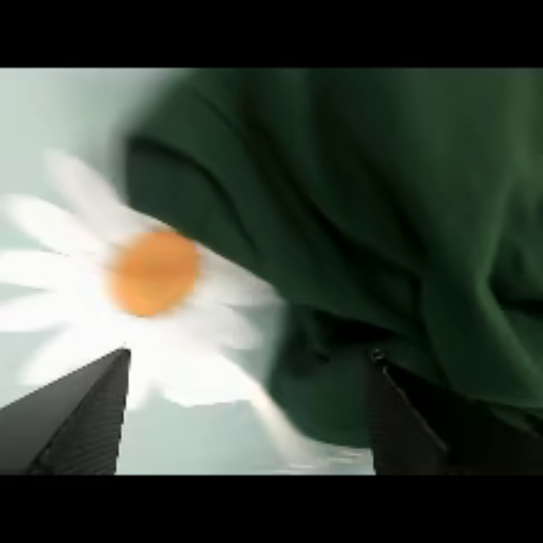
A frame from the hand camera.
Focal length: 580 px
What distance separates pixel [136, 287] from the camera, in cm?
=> Roughly 22.8 centimetres from the viewpoint.
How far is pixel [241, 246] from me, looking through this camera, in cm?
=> Roughly 24.4 centimetres from the viewpoint.
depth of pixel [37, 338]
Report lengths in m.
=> Maybe 0.215 metres.
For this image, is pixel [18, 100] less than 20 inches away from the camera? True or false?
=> true
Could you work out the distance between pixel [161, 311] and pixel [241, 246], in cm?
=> About 4.3 centimetres.
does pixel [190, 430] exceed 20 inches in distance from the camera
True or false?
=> false
